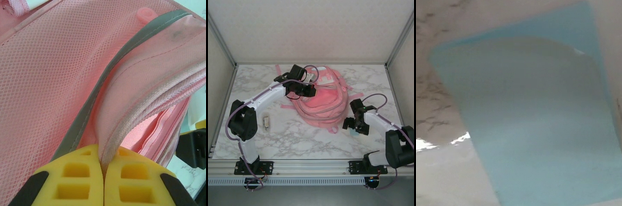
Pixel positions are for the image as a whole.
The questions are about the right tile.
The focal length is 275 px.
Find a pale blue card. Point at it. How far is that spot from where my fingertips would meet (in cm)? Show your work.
Where the fingertips would meet: at (537, 184), depth ≈ 9.3 cm
Pale blue card: at (536, 134), depth ≈ 10.0 cm
Forward = object depth - fingertip depth = 10.0 - 9.3 = 0.7 cm
Right of the fingertips ≈ 0.0 cm
Down from the fingertips ≈ -1.6 cm
Total distance = sqrt(forward^2 + right^2 + down^2) = sqrt(0.7^2 + 0.0^2 + (-1.6)^2) = 1.7 cm
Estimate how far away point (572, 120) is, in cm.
9.6
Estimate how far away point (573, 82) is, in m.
0.09
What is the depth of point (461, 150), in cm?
10.5
